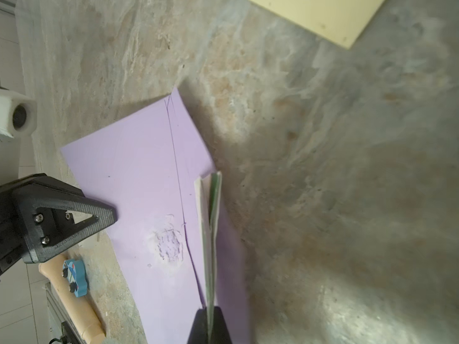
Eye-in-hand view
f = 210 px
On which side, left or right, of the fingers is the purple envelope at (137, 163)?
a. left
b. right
a
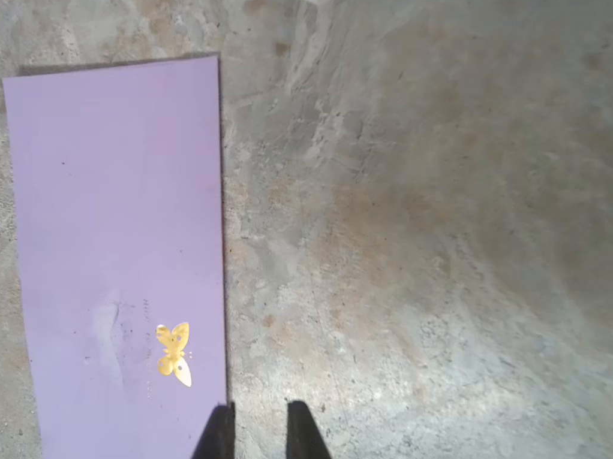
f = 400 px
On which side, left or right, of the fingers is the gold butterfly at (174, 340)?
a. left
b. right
a
